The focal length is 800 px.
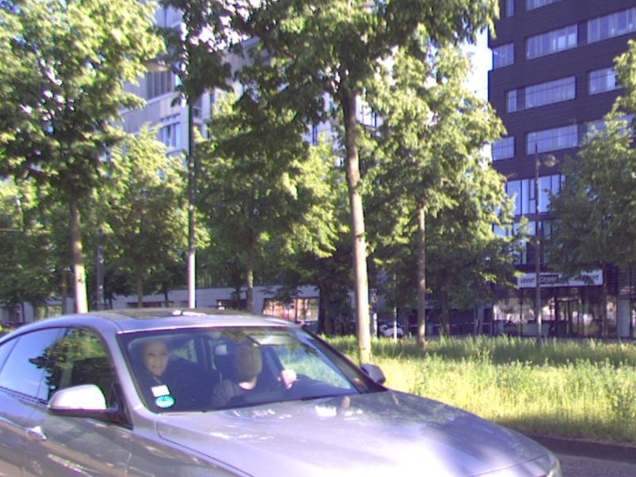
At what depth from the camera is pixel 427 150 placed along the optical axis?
25977mm

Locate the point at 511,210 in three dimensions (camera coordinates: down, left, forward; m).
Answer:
(-1.48, -10.13, 41.21)

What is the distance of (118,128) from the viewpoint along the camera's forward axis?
1995 centimetres

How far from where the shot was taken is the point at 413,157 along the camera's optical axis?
2648 cm

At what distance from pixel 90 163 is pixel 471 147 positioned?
1242 centimetres

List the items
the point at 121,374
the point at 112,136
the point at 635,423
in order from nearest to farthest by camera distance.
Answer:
the point at 121,374
the point at 635,423
the point at 112,136

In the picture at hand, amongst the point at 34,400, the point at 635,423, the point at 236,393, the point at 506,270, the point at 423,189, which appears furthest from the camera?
the point at 506,270

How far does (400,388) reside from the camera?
4605 mm

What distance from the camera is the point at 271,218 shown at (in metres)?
34.0

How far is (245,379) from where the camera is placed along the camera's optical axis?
16.7 feet

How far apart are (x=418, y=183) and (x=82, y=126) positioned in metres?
10.7

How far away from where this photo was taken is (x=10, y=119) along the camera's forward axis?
63.0 ft

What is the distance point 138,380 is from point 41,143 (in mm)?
16260

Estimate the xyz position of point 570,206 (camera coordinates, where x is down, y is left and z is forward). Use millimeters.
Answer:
(-1425, -10889, 33490)

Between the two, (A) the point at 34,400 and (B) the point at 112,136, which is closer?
(A) the point at 34,400

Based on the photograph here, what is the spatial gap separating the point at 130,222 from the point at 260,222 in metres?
12.5

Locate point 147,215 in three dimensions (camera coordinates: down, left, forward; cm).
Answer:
(-106, 863, 4474)

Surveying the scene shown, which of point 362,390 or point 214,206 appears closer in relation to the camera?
point 362,390

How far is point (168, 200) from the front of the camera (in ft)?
137

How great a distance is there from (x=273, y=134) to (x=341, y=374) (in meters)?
8.60

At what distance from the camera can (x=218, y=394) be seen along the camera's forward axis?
4.97m

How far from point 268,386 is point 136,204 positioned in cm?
3963
